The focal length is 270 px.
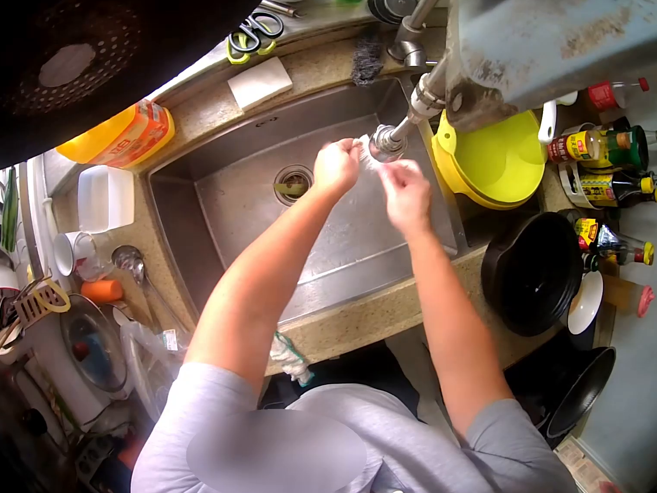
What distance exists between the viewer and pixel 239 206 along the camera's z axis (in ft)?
2.192

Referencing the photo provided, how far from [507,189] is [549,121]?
180mm

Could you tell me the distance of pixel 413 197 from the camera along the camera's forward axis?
1.200 feet

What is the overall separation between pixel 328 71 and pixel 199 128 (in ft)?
0.863

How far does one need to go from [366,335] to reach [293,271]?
0.758ft

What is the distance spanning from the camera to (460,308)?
12.63 inches

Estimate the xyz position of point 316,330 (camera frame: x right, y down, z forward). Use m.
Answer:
(-0.024, 0.159, 0.490)

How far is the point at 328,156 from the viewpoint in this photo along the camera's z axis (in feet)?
1.429

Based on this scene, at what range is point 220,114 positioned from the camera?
0.420 meters

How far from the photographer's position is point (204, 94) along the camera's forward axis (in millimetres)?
413

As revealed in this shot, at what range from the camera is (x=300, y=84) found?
16.56 inches

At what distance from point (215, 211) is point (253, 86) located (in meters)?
0.373

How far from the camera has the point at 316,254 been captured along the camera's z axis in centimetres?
71.3

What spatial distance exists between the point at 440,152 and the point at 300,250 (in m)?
0.299

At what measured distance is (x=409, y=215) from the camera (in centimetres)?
37.0

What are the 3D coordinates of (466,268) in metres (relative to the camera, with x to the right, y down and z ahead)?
(0.274, 0.046, 0.482)

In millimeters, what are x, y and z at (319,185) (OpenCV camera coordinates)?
(-15, -95, 406)

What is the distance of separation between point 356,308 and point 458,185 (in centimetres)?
29.7
